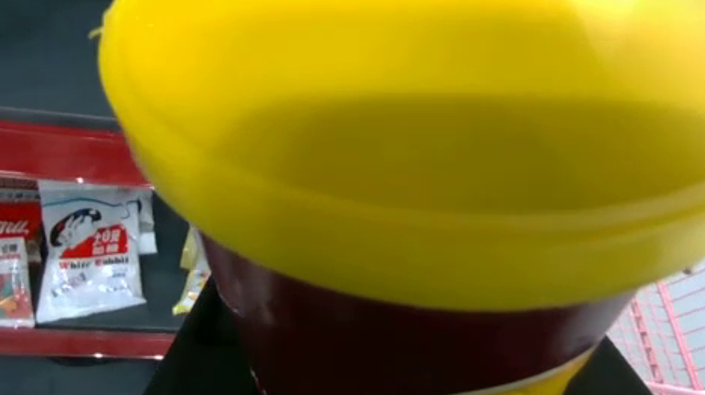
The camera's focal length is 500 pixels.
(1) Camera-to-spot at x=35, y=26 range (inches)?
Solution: 14.9
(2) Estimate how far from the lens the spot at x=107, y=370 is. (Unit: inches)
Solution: 38.1
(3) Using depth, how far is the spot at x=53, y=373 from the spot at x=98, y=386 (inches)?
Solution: 3.6
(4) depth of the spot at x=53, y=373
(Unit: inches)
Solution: 37.4
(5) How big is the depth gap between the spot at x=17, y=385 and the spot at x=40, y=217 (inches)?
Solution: 9.2
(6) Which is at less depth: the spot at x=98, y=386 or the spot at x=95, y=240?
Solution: spot at x=95, y=240
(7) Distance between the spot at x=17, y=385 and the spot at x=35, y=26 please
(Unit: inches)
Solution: 33.3
